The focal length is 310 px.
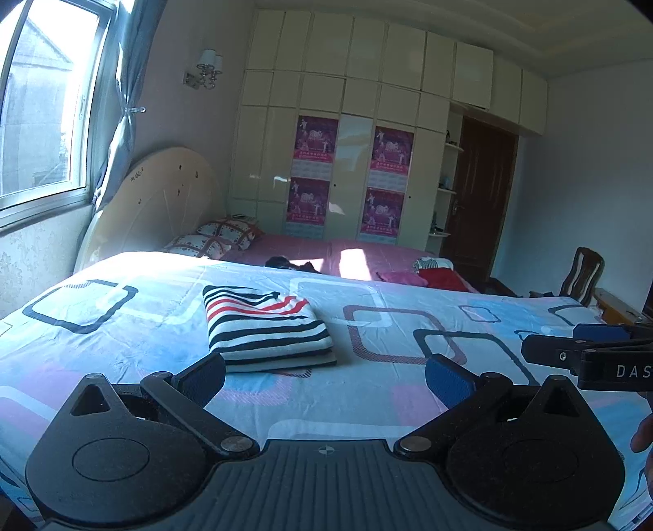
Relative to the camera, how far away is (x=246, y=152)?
9.084 feet

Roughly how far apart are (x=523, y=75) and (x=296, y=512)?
3.987 meters

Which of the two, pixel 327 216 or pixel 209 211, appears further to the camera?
pixel 327 216

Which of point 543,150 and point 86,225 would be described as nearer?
point 86,225

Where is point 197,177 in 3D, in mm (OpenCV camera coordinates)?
(-931, -743, 1964)

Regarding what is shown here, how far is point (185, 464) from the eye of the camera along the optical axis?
50 mm

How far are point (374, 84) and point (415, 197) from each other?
1.228 metres

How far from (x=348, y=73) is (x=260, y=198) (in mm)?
1551

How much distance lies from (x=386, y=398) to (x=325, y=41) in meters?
3.153

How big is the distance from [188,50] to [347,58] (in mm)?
1632

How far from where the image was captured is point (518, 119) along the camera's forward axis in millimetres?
2569

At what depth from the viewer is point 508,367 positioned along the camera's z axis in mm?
586

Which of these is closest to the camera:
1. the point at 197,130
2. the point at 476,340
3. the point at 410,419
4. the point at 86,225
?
the point at 410,419

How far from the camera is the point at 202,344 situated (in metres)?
0.542

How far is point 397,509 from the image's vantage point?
0.142ft

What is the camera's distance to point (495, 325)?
2.581 feet

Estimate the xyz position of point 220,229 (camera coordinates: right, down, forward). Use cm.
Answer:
(-77.3, -37.5, 211.4)

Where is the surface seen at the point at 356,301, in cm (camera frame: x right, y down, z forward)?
(8.0, 5.5, 83.6)

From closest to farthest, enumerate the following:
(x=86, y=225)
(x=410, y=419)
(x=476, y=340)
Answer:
(x=410, y=419) → (x=476, y=340) → (x=86, y=225)

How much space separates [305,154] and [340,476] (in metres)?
3.039

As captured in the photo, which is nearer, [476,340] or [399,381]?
[399,381]

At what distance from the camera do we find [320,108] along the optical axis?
261.9cm

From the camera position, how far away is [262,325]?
21.72 inches
